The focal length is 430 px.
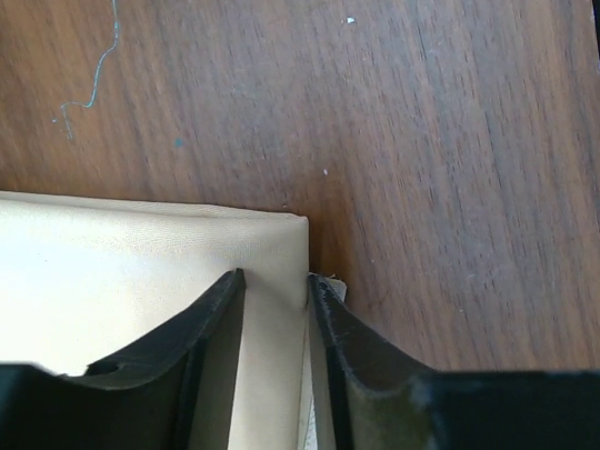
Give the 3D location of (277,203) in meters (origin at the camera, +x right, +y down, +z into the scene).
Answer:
(-0.008, -0.007, 0.151)

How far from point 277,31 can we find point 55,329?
0.139 m

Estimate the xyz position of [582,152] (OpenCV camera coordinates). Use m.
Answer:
(0.089, -0.023, 0.135)

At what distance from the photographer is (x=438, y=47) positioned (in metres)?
0.134

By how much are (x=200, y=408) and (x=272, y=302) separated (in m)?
0.073

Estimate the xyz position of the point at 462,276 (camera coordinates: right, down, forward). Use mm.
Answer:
(56, 17, 148)

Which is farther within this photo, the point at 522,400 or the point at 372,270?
the point at 372,270

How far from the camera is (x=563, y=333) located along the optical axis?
14.7 cm

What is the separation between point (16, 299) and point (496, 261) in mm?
179

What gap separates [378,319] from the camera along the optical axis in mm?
155

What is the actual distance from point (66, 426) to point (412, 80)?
0.427 ft

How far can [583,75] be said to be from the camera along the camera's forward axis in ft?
0.426

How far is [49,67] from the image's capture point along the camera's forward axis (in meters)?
0.152

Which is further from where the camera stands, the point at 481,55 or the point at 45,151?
the point at 45,151

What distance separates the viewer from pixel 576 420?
1.26 inches

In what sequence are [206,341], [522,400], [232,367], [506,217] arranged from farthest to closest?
[506,217] → [232,367] → [206,341] → [522,400]

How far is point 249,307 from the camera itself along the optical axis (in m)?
0.152

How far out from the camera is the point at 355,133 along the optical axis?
14.3cm

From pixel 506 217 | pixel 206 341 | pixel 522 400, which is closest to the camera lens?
pixel 522 400

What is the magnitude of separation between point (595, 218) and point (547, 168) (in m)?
0.023

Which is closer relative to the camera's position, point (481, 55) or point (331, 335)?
point (331, 335)

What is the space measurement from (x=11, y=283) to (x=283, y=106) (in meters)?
0.125

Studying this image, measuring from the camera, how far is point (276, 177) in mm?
149
